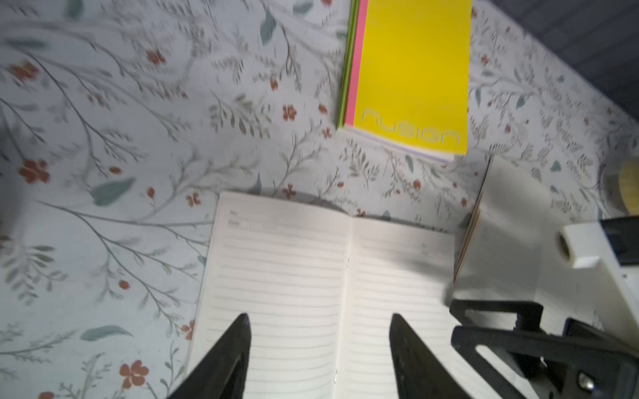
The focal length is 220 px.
### How much farther than the spot at [236, 150] is the spot at [336, 26] from the camera, in millimeters? A rough figure will do. Just the number.
54

### How much farther than the spot at [383, 39] is the spot at [523, 177] from the camera, in millimeters? A rough figure will do. Just the number.
63

### How much farther than the spot at [275, 143] is the spot at [570, 194] from the camera, in millimeters? A rough figure will do. Just the number.
149

### Can you tell if the spot at [159, 142] is more than 400 mm away from the camera?
no

### What's the straight distance from the spot at [570, 194] over to the spot at [236, 150], in millimeters? A rough figure will do. Just the number.
536

### How far apart, point to point, are the spot at [523, 177] and the spot at [275, 143], in millimeters? A rough figure will do. Just the number.
354

